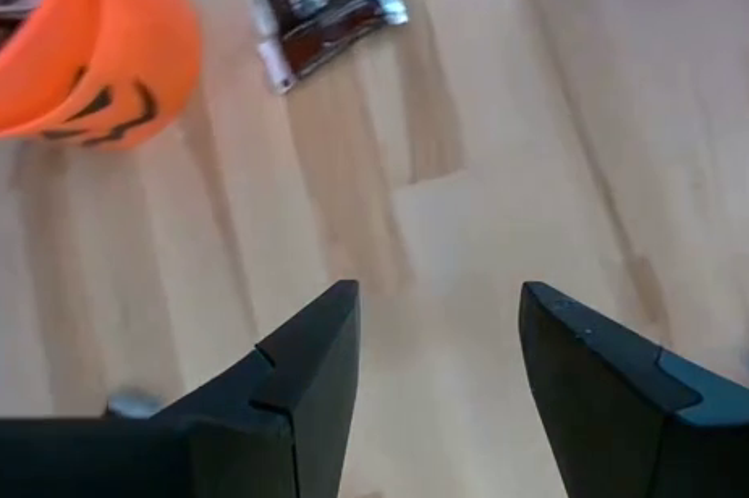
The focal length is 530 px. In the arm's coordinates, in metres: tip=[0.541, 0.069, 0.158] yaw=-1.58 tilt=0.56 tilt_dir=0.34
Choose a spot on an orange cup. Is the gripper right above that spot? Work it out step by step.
Orange cup: at (88, 80)
Spot straight below the gripper: (490, 310)
Error right in the image ≈ -0.156 m
Error up in the image ≈ 0.092 m
Image right, in the arm's axes = (cos(yaw), sin(yaw)) = (cos(-1.58), sin(-1.58)) = (-0.009, -1.000)
Image up, in the arm's axes = (-sin(yaw), cos(yaw)) = (1.000, -0.009)
Move = error right * image right + error up * image up = -0.156 * (-0.009, -1.000) + 0.092 * (1.000, -0.009) = (0.093, 0.155) m
New position = tip + move = (0.541, 0.069) + (0.093, 0.155) = (0.634, 0.224) m
Length of the move = sqrt(0.093^2 + 0.155^2) = 0.181 m
Lined up (within 0.02 m)? 0.181 >= 0.02, so no
